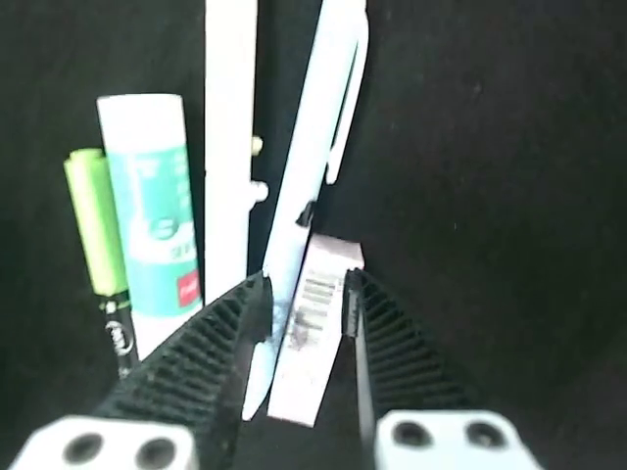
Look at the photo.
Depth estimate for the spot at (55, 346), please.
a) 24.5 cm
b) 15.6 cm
b)
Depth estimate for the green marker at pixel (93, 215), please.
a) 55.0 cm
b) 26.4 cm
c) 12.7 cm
c)
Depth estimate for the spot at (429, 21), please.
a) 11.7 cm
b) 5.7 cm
a)
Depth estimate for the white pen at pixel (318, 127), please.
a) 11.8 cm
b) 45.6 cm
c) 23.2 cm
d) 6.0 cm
a)
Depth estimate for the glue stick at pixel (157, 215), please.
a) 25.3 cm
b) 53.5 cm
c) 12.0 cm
c)
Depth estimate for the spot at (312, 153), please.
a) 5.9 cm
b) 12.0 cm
b)
